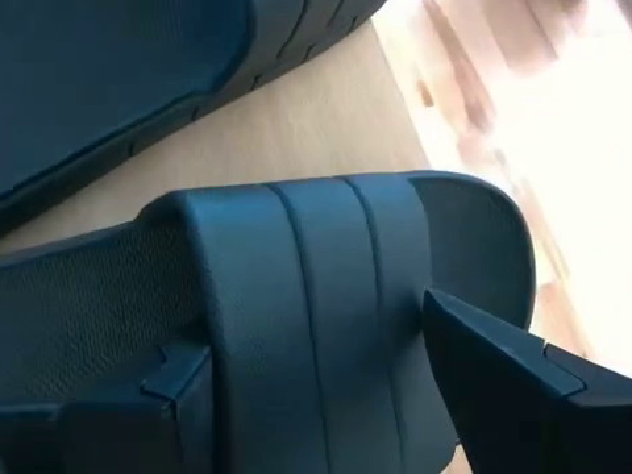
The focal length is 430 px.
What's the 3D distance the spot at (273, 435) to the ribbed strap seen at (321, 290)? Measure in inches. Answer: 1.3
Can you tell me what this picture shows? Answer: A pair of dark slide sandals rests on a light wooden-looking surface, with dark gripper fingers reaching around the strap of the nearer one.
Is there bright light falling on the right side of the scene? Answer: Yes, the floor on the right is brightly lit.
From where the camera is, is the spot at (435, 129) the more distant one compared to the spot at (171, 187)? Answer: yes
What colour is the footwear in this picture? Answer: The footwear is a dark navy blue.
